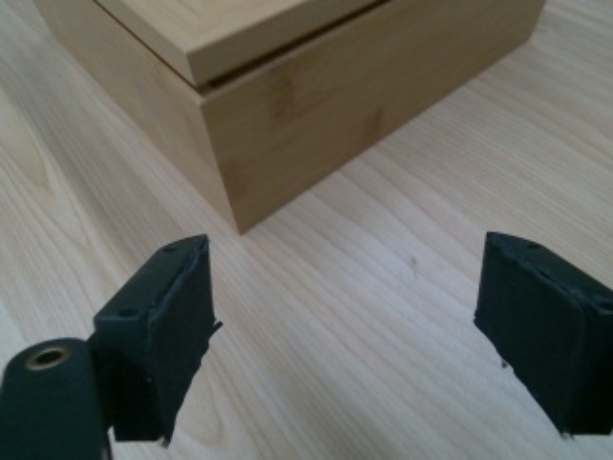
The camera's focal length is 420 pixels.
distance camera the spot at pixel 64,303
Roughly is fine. ~17 centimetres
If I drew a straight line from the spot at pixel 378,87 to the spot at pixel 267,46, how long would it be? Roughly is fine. ~7 centimetres
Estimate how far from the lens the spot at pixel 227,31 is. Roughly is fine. ~12 centimetres
